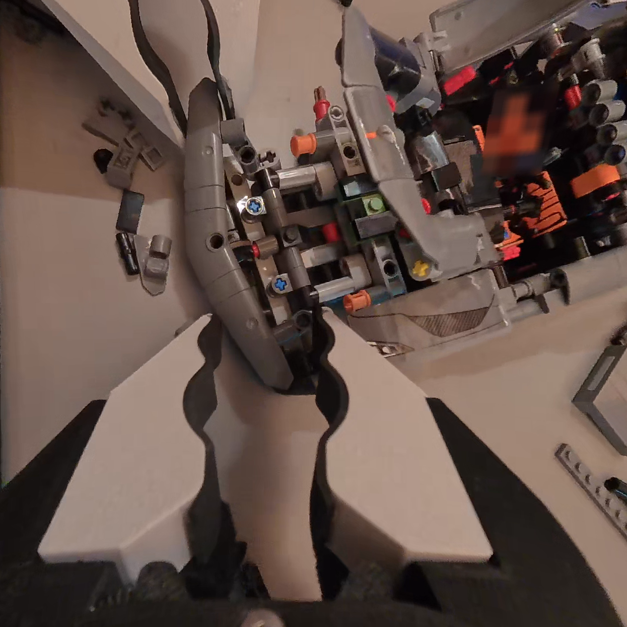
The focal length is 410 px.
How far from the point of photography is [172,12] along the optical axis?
18.5 centimetres

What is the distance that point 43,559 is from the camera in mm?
53

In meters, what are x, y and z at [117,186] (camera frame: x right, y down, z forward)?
(-0.079, -0.050, 0.159)

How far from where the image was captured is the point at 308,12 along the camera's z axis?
0.694 feet

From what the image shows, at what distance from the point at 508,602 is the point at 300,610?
3.0 cm

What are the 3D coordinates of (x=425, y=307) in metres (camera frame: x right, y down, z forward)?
(0.036, -0.001, 0.141)

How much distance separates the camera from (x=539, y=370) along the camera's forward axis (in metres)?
0.216

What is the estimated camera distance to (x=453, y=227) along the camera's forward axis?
12.1 centimetres

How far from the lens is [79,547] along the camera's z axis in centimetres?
5.5

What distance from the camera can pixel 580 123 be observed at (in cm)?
17.7

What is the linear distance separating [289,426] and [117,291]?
8.7 cm

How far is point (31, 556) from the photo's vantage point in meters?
0.053

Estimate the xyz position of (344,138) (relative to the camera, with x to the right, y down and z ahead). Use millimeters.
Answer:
(10, -66, 167)

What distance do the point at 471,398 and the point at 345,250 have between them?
0.095 metres

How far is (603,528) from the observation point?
209mm

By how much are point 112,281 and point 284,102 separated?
0.114m
